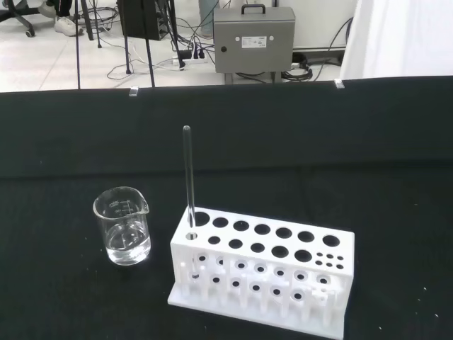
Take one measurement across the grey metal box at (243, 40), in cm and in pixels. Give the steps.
Physical size ~ 43.8 cm
Edge pixels: (214, 41), (293, 39)
Apparent size = sqrt((293 - 214)**2 + (41 - 39)**2) = 79 px
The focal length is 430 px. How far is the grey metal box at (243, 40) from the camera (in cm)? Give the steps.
Distance = focal length * physical size / apparent size = 430 * 43.8 / 79 = 238.4 cm
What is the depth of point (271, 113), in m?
0.960
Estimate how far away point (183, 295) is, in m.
0.586
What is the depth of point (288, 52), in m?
2.465
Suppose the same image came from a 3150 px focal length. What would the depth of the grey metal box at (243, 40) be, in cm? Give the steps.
Distance = focal length * physical size / apparent size = 3150 * 43.8 / 79 = 1746.5 cm
